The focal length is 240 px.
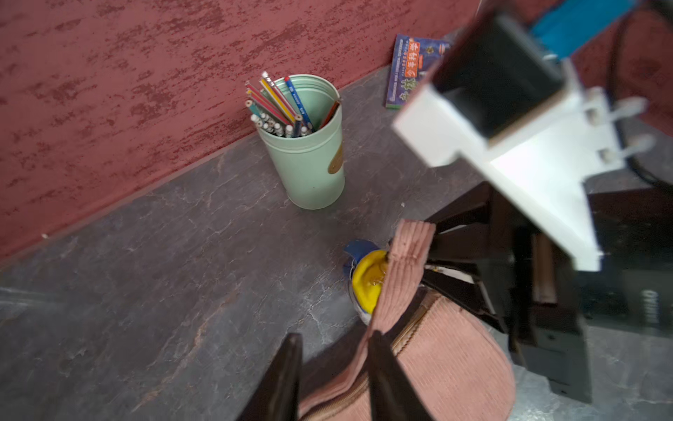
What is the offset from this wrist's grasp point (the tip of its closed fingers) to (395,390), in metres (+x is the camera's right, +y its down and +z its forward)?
(0.017, -0.004, -0.031)

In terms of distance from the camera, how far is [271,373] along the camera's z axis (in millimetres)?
72

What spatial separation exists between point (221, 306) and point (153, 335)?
0.317 ft

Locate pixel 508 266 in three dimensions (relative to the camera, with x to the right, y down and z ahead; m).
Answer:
(0.076, 0.024, 0.103)

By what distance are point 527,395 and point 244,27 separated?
59.5 cm

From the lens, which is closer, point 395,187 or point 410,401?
point 410,401

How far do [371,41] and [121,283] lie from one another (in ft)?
2.026

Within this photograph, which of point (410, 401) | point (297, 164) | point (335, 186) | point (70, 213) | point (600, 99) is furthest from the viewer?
point (70, 213)

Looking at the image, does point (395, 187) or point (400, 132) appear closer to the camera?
point (400, 132)

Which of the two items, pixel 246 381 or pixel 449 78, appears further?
pixel 246 381

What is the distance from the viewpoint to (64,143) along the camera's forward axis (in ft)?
1.143

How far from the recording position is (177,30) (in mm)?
326

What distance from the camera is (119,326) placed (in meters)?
0.336

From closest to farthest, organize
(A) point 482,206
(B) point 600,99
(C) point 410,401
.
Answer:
(C) point 410,401, (B) point 600,99, (A) point 482,206

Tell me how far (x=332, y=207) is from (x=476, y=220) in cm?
27.3

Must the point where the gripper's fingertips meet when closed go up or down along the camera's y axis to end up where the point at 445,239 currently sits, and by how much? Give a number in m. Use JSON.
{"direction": "up", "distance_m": 0.034}

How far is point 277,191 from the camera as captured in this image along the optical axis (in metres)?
0.415

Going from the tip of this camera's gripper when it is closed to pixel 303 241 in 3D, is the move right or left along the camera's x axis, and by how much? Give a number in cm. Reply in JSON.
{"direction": "left", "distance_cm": 4.8}

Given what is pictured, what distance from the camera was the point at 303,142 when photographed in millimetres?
262

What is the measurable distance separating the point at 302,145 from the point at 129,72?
28.3 centimetres

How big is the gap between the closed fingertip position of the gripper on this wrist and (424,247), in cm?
7.8

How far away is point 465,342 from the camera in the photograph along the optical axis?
0.723ft

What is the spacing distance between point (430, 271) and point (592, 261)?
0.276ft

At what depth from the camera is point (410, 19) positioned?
520mm

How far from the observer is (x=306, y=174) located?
0.312m

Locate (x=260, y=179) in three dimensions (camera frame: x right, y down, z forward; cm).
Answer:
(-13.2, -4.9, 42.9)

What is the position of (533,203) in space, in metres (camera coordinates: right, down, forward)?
(0.074, -0.002, 0.088)
